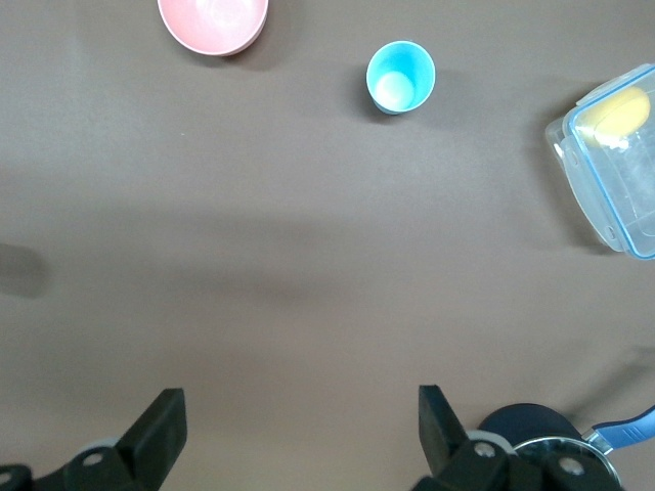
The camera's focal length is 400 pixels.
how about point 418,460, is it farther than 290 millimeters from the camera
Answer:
yes
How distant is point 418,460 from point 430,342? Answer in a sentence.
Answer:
Measured in 3D, the distance from point 430,342 to point 418,460 is 194 millimeters.
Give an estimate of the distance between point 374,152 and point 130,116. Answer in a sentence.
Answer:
As the crow flies, point 374,152 to point 130,116 is 343 millimeters.
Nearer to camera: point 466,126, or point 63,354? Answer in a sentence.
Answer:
Of point 63,354 and point 466,126, the one nearer the lens is point 466,126.
